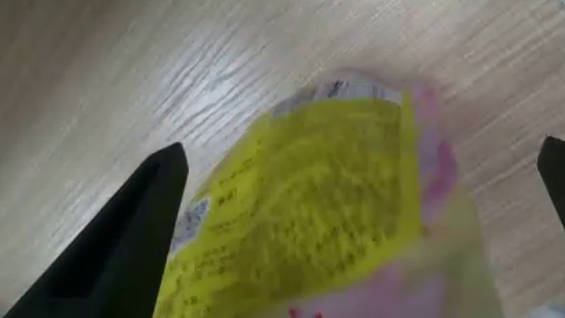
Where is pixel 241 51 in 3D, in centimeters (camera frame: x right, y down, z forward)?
(-2.1, -5.9, 25.3)

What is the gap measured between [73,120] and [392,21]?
215 millimetres

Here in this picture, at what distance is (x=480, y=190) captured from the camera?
222 mm

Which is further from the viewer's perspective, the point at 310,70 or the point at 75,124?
the point at 75,124

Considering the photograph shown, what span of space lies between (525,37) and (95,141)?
26.1cm

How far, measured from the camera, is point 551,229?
213 mm

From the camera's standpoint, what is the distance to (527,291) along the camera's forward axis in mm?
226

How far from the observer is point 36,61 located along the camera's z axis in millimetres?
309

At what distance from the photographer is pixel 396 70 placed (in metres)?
0.222

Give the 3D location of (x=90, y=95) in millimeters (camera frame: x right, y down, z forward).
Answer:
(-121, -40, 300)

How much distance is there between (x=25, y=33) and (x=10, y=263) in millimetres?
186

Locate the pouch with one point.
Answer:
[327,237]

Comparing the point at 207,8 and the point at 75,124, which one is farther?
the point at 75,124

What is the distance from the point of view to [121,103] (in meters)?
0.293

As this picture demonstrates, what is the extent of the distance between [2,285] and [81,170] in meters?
0.153

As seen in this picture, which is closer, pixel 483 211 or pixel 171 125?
pixel 483 211

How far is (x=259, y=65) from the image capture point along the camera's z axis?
25.0cm

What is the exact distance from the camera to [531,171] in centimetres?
21.0
